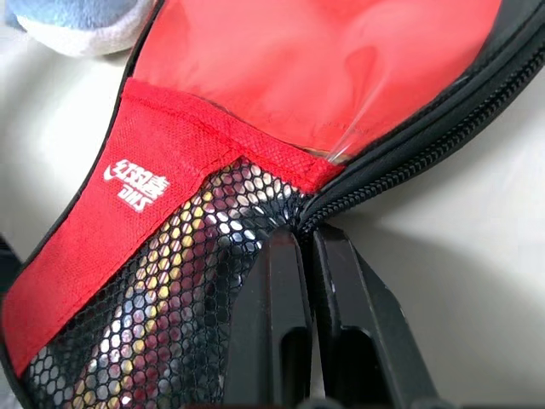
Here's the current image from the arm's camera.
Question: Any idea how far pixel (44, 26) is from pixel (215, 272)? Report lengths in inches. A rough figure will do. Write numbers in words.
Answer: seven inches

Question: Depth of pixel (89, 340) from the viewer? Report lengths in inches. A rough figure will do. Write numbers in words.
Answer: four inches

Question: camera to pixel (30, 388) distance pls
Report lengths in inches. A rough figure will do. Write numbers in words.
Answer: four inches

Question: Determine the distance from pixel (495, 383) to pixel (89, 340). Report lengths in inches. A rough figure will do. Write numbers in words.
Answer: four inches

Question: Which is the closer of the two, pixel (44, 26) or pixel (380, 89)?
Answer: pixel (380, 89)

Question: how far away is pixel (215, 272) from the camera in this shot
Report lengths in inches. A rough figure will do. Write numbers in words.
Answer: four inches

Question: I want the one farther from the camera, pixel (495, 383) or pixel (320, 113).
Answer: pixel (320, 113)

